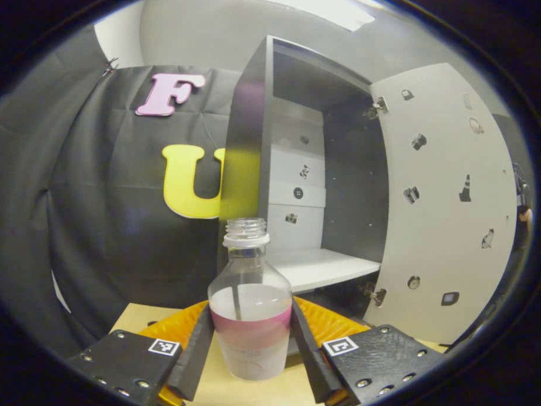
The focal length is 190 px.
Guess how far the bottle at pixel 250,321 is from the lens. ~9 centimetres
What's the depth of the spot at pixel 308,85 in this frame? ~49 centimetres
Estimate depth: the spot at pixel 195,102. ~69 centimetres
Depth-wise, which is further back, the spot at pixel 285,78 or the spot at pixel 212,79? the spot at pixel 212,79
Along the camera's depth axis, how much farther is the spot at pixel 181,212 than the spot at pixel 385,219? ~16 centimetres
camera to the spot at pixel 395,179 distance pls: ~40 centimetres
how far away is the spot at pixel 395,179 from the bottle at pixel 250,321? ~48 centimetres
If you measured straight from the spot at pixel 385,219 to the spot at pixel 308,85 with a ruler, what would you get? ~51 centimetres
